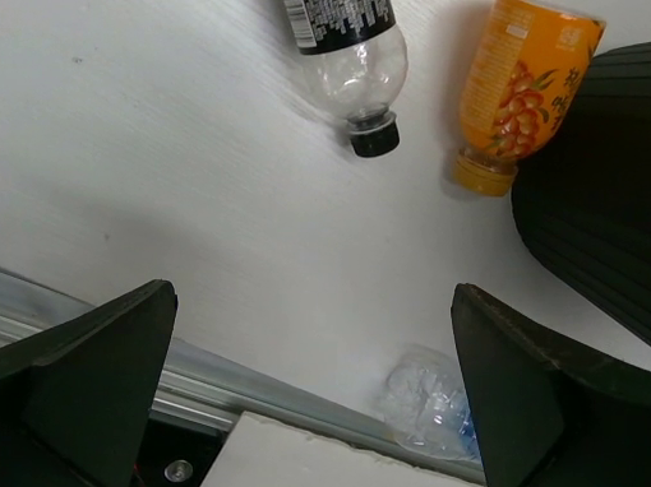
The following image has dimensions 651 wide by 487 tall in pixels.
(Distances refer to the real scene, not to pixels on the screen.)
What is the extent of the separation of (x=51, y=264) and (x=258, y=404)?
7.04 inches

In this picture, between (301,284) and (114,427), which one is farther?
(301,284)

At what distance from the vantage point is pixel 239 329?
0.36 m

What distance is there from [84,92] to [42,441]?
0.812 ft

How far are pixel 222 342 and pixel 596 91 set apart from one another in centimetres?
29.4

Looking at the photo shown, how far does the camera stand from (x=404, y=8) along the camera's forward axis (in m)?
0.31

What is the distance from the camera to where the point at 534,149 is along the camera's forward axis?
0.30 metres

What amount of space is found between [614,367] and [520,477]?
29mm

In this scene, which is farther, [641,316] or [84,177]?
[84,177]

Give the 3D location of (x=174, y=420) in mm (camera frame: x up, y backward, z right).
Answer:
(-130, -369, -111)

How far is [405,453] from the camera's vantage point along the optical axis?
0.43m

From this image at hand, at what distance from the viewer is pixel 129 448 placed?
12.1 centimetres

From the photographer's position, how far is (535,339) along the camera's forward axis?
0.320ft

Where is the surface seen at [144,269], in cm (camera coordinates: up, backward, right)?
(-1.7, -32.5, -11.7)

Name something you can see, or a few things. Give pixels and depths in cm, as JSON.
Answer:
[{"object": "dark-capped bottle", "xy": [336, 15], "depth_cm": 24.5}]

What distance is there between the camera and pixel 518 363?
0.10m

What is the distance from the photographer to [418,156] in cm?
34.3

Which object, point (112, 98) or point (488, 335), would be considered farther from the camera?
point (112, 98)
